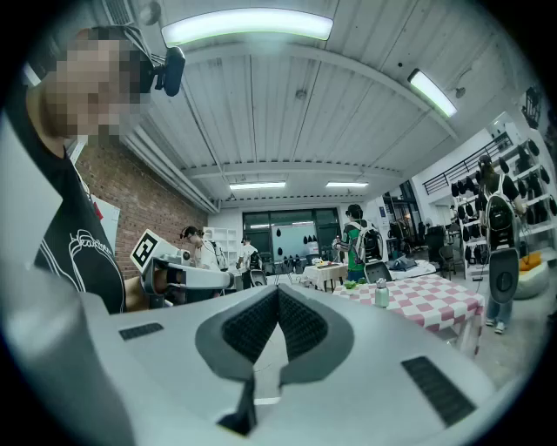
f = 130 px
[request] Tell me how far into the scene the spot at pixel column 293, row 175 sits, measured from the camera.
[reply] 3.057 meters
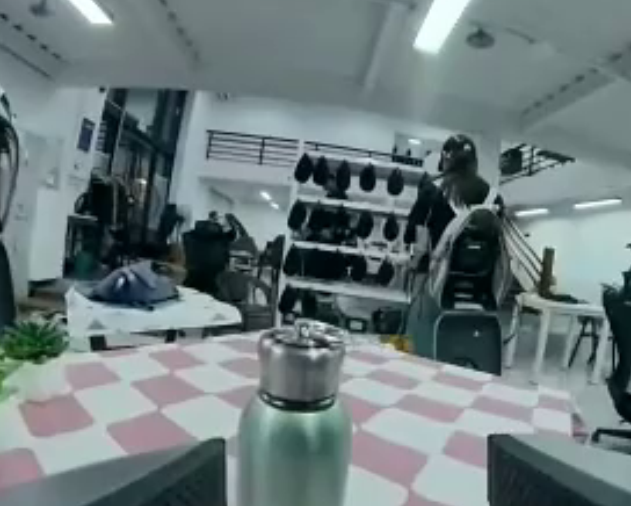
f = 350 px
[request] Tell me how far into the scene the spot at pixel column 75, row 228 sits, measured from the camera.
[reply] 4.346 meters
